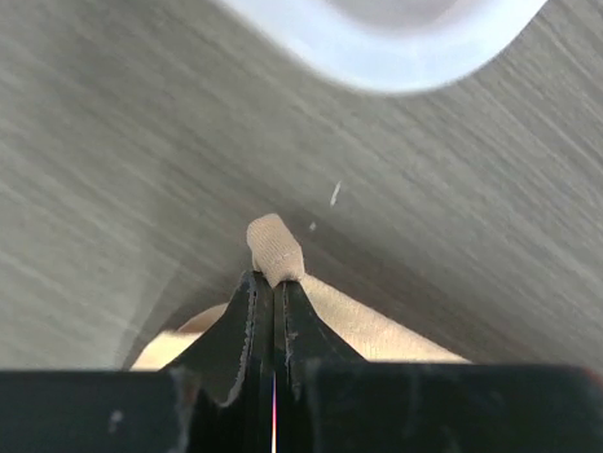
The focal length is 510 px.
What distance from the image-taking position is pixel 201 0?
0.629 feet

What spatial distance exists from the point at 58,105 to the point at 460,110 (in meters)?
0.17

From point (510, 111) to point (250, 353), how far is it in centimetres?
19.6

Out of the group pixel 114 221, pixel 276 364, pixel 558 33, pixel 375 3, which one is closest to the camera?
pixel 276 364

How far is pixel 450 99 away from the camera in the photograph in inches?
8.89

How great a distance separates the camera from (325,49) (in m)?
0.11

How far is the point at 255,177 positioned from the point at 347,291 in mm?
70

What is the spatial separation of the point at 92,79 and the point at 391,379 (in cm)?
19.1

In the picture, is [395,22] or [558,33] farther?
[558,33]

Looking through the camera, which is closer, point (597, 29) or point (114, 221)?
point (114, 221)

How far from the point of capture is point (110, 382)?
3.3 cm

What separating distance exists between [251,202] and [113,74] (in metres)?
0.07

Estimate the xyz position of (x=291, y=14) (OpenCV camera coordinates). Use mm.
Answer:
(-2, -43, 103)

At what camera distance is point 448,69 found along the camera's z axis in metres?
0.11

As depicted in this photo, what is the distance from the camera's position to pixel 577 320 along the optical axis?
276 mm

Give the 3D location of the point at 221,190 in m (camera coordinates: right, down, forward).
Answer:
(-0.034, -0.015, 0.214)

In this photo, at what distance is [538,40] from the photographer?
228 mm

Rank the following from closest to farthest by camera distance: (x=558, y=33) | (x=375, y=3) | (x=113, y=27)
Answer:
(x=375, y=3), (x=113, y=27), (x=558, y=33)

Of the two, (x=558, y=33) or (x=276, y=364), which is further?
(x=558, y=33)

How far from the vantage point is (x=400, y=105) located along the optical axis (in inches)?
8.72

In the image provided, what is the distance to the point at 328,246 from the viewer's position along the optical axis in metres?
0.23

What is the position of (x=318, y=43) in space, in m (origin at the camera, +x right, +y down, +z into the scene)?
(0.004, -0.038, 0.106)
